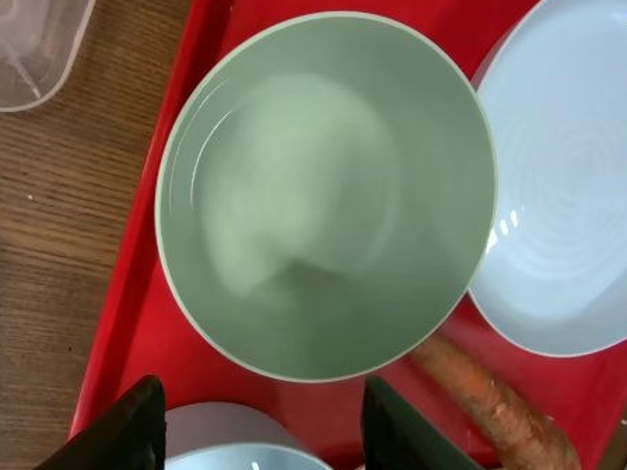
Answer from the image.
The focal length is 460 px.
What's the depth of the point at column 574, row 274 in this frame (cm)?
25.8 cm
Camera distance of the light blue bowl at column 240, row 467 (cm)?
20.6 cm
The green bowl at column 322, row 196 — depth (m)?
0.193 m
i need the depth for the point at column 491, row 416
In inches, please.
9.0 in
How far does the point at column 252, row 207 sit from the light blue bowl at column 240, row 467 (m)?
0.122 m
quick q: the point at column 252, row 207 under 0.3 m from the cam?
yes
